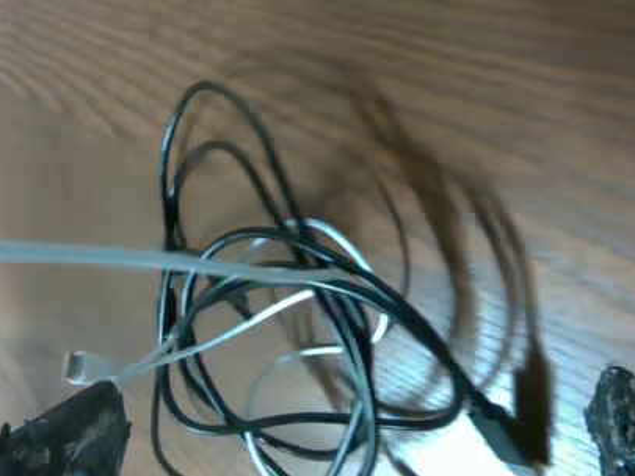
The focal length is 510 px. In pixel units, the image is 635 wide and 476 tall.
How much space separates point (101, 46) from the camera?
0.36 meters

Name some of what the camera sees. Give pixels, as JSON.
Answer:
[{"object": "white cable", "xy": [21, 252]}, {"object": "black cable", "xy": [171, 174]}]

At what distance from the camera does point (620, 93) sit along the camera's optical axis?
167 millimetres

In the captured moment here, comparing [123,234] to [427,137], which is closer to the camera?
[427,137]

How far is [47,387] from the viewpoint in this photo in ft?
1.41

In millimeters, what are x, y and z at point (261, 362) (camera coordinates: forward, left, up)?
(278, 30, -68)

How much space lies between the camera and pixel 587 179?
175mm

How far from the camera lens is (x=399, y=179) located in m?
0.22

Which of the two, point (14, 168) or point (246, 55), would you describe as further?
point (14, 168)

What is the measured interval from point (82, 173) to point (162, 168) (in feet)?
0.33

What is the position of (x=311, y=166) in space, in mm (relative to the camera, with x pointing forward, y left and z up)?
(251, 3, 35)

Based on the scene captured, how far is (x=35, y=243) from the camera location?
43.1 centimetres

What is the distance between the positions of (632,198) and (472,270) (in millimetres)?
63

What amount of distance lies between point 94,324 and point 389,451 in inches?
9.75

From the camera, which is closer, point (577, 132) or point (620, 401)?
point (620, 401)

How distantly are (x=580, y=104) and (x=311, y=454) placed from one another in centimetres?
20.3

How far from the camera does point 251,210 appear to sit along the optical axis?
277 millimetres

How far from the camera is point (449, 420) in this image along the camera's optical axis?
0.21 meters
